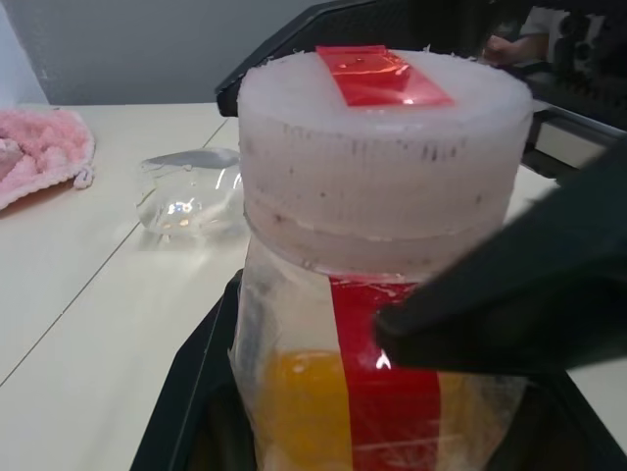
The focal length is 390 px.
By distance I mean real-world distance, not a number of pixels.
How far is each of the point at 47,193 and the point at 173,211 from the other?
0.642ft

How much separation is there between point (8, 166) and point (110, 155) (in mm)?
107

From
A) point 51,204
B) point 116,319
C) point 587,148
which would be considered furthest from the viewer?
point 51,204

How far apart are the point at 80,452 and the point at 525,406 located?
20.7 cm

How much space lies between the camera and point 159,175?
1.004 ft

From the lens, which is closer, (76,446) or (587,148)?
(587,148)

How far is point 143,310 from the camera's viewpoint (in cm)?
25.9

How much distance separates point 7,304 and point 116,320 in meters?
0.089

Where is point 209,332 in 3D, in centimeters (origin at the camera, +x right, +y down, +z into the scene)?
(-1.8, 1.7, 6.6)

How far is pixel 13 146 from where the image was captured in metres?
0.401

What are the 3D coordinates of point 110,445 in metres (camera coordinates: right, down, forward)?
(-0.100, 0.103, 0.186)

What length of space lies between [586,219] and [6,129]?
0.551 m

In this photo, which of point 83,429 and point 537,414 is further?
point 83,429

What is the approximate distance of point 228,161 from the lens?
30.1 centimetres

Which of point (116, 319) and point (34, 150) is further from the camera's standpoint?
point (34, 150)

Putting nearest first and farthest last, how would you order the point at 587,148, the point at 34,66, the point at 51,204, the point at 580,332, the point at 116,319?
1. the point at 580,332
2. the point at 587,148
3. the point at 116,319
4. the point at 51,204
5. the point at 34,66

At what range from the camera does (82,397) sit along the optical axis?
20.8cm

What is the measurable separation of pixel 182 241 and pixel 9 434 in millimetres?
165

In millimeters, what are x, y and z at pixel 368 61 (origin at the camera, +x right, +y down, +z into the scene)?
(10, -34, 75)

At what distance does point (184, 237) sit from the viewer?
32.3cm

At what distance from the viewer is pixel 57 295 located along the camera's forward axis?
27.4 cm

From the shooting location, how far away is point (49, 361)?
0.750 feet

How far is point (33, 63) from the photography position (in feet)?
2.272
